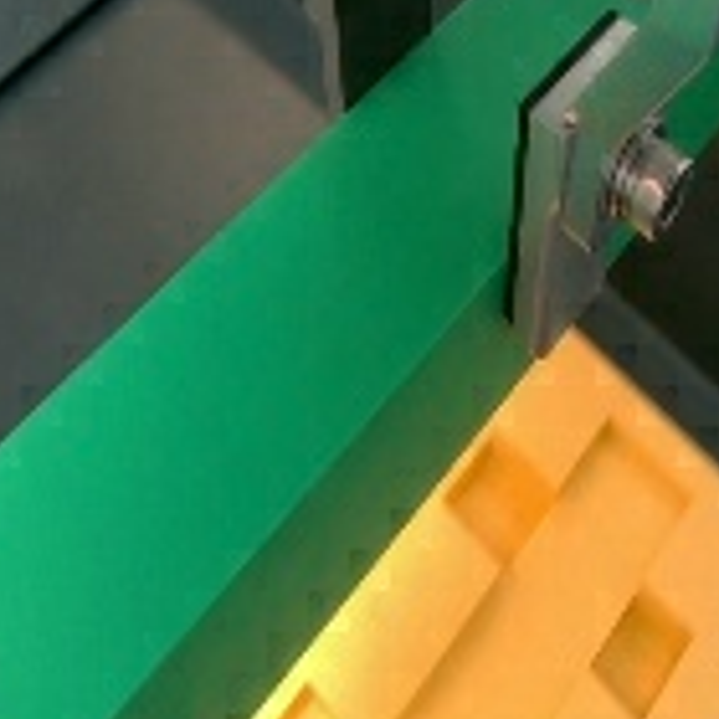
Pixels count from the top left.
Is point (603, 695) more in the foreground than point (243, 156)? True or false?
true
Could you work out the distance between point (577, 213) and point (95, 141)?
Roughly 41 centimetres.
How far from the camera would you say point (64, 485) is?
About 11 centimetres.
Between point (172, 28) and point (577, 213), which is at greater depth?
That would be point (172, 28).
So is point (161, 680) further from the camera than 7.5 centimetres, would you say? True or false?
true
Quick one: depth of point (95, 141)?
Close to 46 centimetres.
